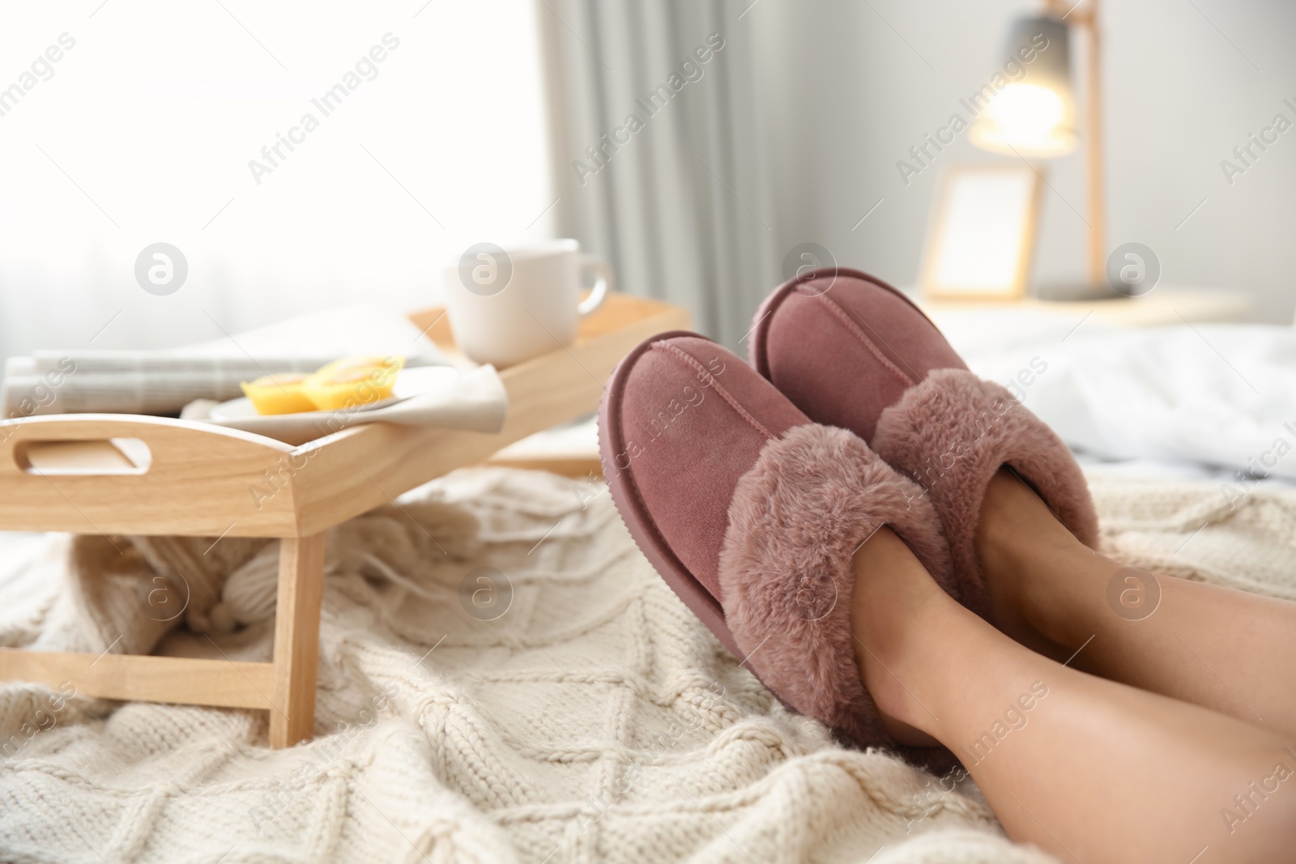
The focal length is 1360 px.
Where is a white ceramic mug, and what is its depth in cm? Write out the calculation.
Position in the image: (520, 300)
Endpoints: (450, 320), (611, 272)
Size in pixels = sqrt((611 - 450)**2 + (320 - 272)**2) = 168 px
True size ~ 12.1 cm
Depth = focal length * true size / size in pixels = 1360 * 12.1 / 168 = 98.0 cm
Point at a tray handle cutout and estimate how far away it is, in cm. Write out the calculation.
Position in the image: (83, 456)
Endpoints: (13, 456), (152, 456)
Size in pixels = 152 - 13 = 139 px
True size ~ 8.1 cm
Depth = focal length * true size / size in pixels = 1360 * 8.1 / 139 = 79.3 cm
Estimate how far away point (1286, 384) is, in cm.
93.8
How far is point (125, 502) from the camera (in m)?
0.739
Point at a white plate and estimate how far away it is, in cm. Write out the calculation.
Position in the image: (321, 419)
Endpoints: (202, 419), (459, 377)
Size in pixels = sqrt((459 - 202)**2 + (419 - 377)**2) = 260 px
True size ~ 15.1 cm
Depth = focal length * true size / size in pixels = 1360 * 15.1 / 260 = 79.0 cm
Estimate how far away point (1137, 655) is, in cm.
66.8
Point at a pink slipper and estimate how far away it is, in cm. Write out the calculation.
Position in the image: (755, 518)
Endpoints: (638, 347), (898, 747)
Size in pixels = sqrt((898 - 638)**2 + (747 - 347)**2) = 477 px
True size ~ 25.7 cm
Depth = focal length * true size / size in pixels = 1360 * 25.7 / 477 = 73.3 cm
